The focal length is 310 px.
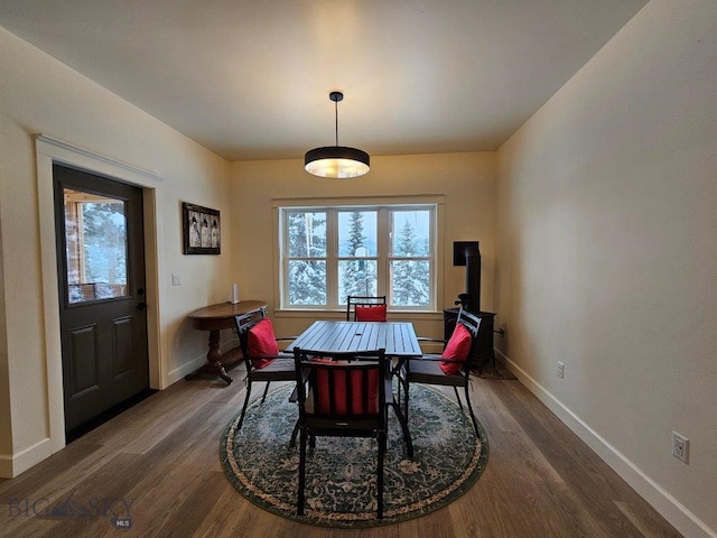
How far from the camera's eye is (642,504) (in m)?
1.62

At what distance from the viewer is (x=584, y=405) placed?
220 cm

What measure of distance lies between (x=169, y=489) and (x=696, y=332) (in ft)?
9.28

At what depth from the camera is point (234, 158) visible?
13.7 ft

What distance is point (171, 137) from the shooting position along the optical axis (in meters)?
3.19

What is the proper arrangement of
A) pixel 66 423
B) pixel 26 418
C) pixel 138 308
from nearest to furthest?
pixel 26 418
pixel 66 423
pixel 138 308

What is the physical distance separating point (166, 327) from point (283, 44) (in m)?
2.77

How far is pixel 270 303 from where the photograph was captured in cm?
432

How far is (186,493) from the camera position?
5.62ft

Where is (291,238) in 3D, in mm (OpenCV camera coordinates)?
(-963, -445, 4422)

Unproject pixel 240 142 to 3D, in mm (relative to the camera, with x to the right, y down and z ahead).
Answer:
(-1386, -1478, 3592)

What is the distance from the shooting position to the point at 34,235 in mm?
1963

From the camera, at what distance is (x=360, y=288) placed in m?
4.33

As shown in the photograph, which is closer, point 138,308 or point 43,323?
point 43,323

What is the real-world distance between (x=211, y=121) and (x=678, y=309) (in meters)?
3.76

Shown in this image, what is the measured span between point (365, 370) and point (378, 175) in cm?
307

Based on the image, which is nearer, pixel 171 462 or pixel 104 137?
pixel 171 462

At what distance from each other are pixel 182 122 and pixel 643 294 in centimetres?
393

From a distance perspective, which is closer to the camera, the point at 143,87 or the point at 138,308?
the point at 143,87

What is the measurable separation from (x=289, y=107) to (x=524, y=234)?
8.57 feet

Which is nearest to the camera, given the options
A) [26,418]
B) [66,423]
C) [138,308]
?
[26,418]

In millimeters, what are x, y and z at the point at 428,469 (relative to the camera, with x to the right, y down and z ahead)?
(433, 1237, 1895)

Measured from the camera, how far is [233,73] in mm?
2215
